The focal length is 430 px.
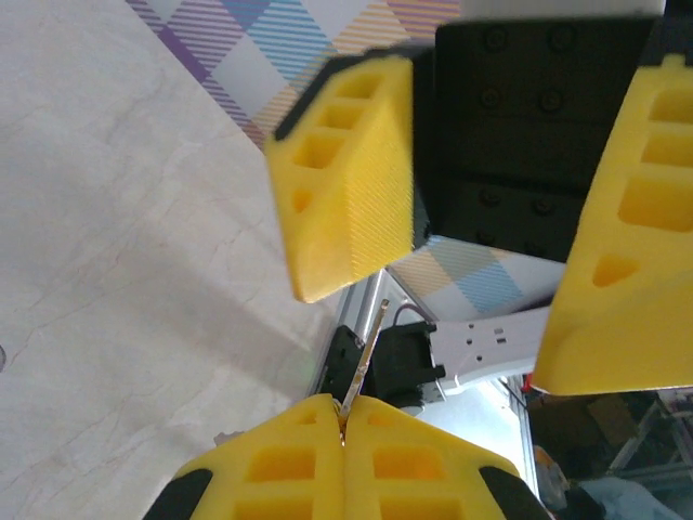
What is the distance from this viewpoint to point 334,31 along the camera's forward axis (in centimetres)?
57.4

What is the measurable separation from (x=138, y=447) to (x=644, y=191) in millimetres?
365

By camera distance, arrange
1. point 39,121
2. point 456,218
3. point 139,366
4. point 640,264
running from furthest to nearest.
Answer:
point 39,121 > point 139,366 > point 456,218 > point 640,264

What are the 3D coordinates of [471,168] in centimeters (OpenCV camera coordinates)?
(4.1, -2.9, 13.3)

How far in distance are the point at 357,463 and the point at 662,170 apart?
0.066m

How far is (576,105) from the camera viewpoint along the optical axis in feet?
0.351

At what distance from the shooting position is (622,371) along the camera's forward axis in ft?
0.197

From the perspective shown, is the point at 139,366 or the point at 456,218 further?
the point at 139,366

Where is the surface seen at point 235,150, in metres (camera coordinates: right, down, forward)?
(-0.144, -0.153, 0.585)

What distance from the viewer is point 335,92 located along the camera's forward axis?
4.14 inches

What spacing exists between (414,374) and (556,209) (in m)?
0.323

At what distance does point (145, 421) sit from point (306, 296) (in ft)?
1.042

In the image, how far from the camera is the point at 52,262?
1.111 feet

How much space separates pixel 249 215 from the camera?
21.52 inches

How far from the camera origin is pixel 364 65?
11.0 centimetres

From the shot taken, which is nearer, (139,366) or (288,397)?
(139,366)

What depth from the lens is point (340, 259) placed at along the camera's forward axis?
0.095 meters
